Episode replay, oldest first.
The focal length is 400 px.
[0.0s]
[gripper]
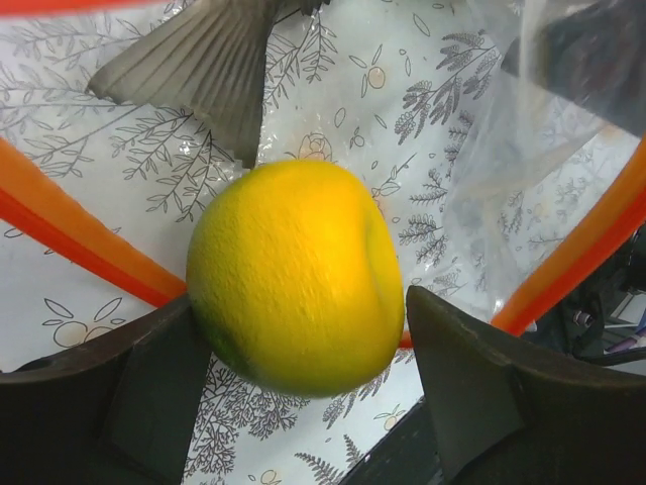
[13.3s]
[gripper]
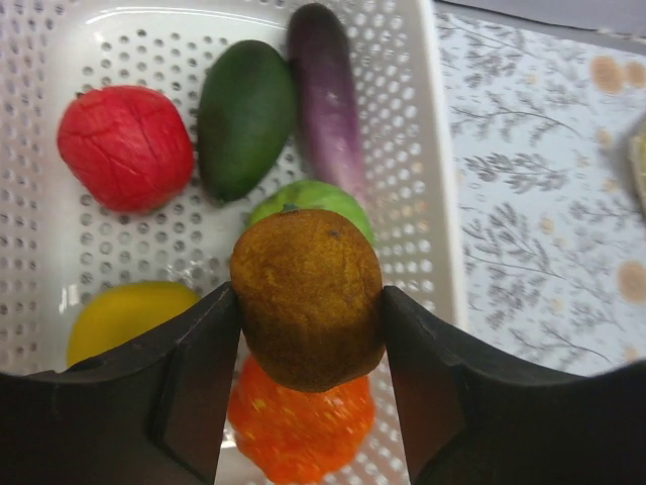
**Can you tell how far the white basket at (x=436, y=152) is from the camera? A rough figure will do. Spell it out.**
two hundred eighteen millimetres

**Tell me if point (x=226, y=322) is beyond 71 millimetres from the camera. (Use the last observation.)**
yes

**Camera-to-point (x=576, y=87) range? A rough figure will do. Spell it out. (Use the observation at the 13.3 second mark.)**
three hundred sixty-eight millimetres

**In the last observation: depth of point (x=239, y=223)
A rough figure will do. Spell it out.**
two hundred sixty-three millimetres

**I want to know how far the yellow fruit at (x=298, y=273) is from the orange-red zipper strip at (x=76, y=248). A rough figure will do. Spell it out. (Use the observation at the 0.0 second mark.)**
seventy-two millimetres

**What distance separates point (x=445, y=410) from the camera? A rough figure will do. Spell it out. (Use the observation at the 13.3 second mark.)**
seventy-eight millimetres

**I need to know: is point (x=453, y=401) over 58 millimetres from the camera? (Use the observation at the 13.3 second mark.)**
yes

